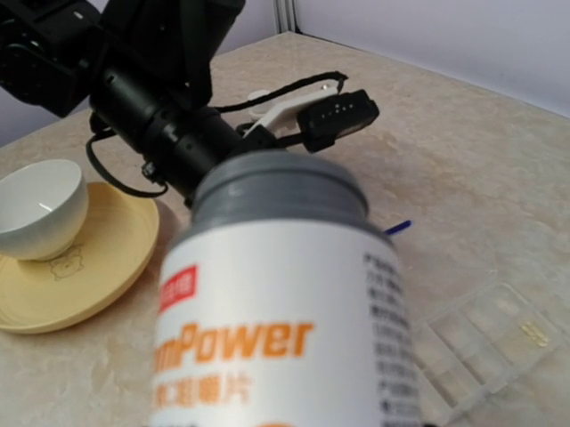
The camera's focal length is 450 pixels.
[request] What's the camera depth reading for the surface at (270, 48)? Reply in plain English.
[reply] Seen from the camera, the surface at (270, 48) lies at a depth of 83.1 centimetres.
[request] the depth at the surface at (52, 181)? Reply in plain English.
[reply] From the viewpoint of this photo, the surface at (52, 181) is 43.9 centimetres away.
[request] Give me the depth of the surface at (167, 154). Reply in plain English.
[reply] In camera coordinates, the surface at (167, 154) has a depth of 27.5 centimetres.
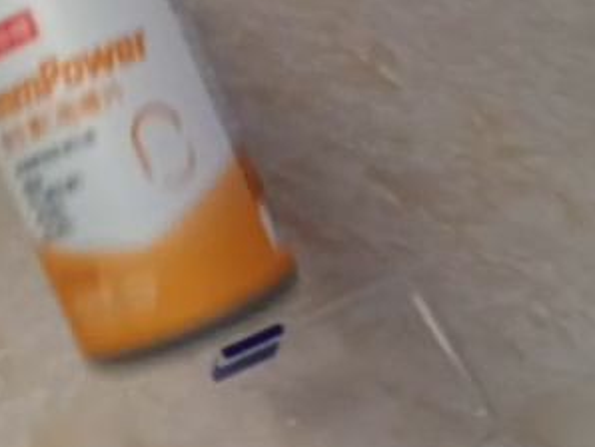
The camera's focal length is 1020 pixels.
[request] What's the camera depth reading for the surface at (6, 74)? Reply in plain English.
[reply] Seen from the camera, the surface at (6, 74) lies at a depth of 19.7 centimetres.
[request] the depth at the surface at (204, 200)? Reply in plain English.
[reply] From the viewpoint of this photo, the surface at (204, 200) is 20.7 centimetres away.
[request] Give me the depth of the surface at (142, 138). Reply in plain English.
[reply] In camera coordinates, the surface at (142, 138) has a depth of 20.1 centimetres.
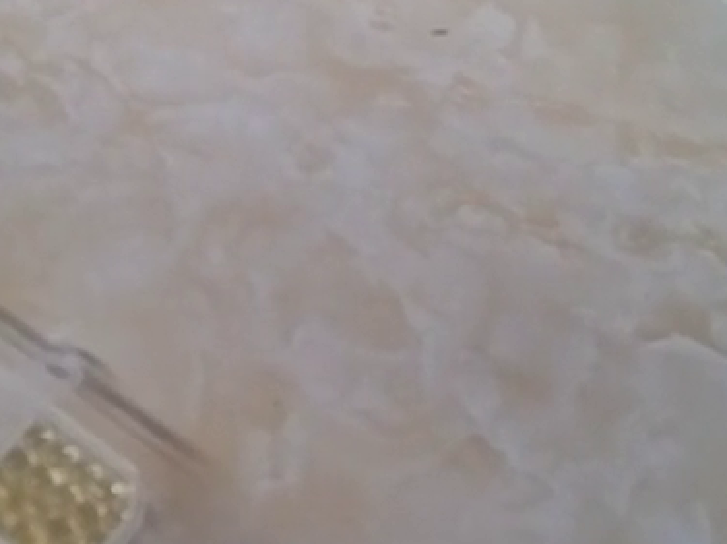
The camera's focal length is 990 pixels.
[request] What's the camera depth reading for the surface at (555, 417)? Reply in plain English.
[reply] Seen from the camera, the surface at (555, 417) lies at a depth of 22.0 centimetres.
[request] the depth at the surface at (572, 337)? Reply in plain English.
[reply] From the viewpoint of this photo, the surface at (572, 337) is 23.1 centimetres away.
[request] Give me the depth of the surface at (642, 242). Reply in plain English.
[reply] In camera coordinates, the surface at (642, 242) has a depth of 24.9 centimetres.
